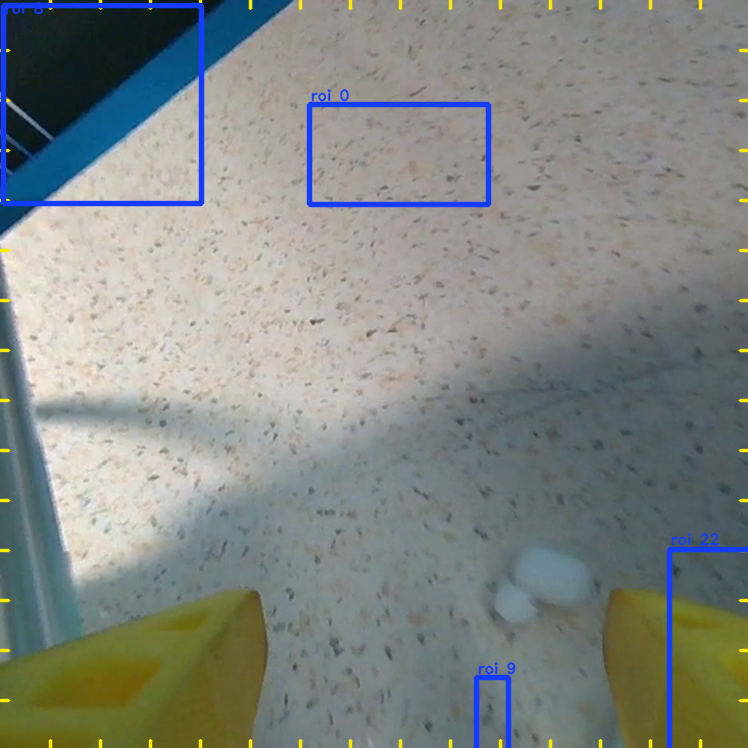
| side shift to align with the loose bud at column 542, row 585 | right 0.030 metres |
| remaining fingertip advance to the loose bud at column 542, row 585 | 0.060 metres |
